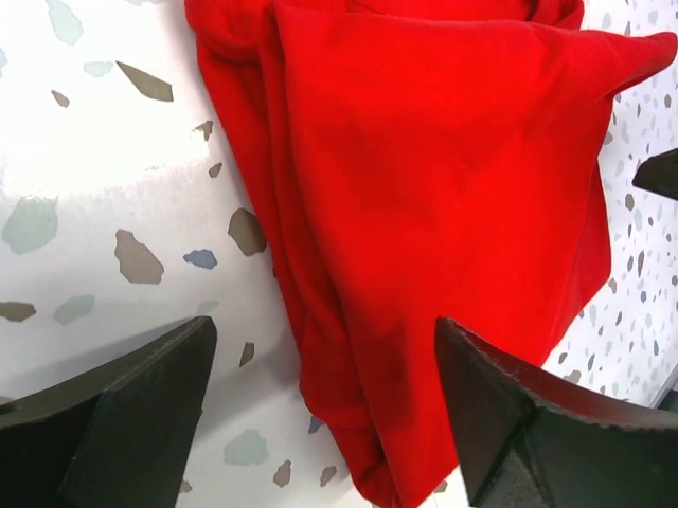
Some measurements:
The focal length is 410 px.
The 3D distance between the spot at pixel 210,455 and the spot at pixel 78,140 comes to 0.12 m.
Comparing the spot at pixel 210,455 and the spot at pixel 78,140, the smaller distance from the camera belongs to the spot at pixel 78,140.
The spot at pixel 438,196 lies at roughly 0.17 m from the camera.
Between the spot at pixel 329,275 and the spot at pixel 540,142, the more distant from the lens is the spot at pixel 540,142.
